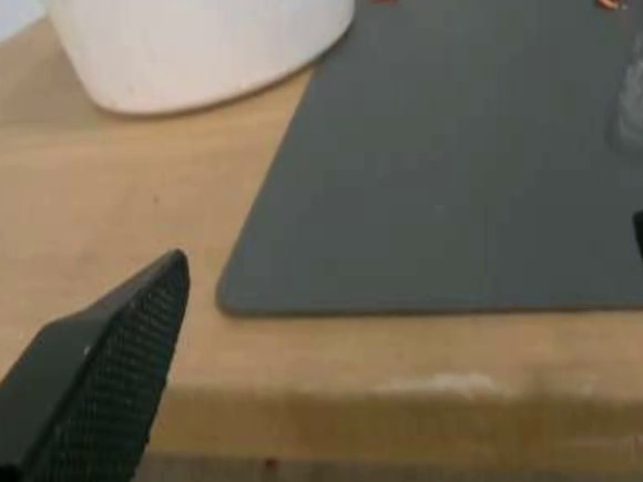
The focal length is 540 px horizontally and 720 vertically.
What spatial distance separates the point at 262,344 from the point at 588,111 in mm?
160

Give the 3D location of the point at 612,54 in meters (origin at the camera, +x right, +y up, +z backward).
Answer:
(0.149, 0.071, -0.260)

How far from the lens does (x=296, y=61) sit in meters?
0.326

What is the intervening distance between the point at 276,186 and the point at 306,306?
0.071 meters

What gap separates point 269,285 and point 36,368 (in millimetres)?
112

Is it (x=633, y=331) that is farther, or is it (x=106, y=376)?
(x=633, y=331)

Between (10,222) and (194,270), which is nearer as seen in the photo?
(194,270)

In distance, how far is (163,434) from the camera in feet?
0.611

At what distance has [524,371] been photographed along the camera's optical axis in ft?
0.477

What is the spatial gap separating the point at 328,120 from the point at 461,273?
0.123m

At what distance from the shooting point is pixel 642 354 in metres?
0.139

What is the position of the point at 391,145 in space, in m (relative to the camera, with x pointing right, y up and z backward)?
(0.033, 0.033, -0.245)

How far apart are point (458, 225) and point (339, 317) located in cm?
5.2

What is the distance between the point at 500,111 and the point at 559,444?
0.135 m

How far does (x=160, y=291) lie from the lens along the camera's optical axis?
0.108m

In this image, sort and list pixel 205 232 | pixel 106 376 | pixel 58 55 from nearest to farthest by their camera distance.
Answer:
1. pixel 106 376
2. pixel 205 232
3. pixel 58 55

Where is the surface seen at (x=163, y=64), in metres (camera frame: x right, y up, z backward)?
(-0.087, 0.073, -0.303)

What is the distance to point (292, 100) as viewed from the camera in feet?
1.017

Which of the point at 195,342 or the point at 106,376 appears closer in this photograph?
the point at 106,376

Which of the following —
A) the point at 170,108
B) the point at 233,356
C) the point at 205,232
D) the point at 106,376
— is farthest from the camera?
the point at 170,108

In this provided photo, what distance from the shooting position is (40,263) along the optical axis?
9.76 inches

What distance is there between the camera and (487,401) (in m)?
0.146

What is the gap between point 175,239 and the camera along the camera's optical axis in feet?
0.776
